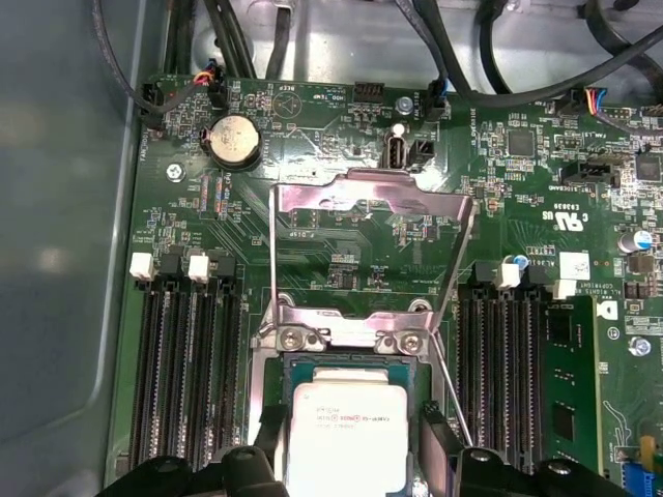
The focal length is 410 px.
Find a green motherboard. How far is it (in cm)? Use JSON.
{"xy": [585, 349], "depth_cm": 13.9}
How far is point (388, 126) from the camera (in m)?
0.18
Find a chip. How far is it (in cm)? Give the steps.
Position in the image: (519, 139)
Opposite edges: (508, 143), (534, 143)
Size in the image = 534 - 508 = 26 px
Real size ≈ 1.2 cm
Distance = focal length · real size / size in the image = 410 · 1.2 / 26 = 18.9 cm
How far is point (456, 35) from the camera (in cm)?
19.8
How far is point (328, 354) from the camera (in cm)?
15.5
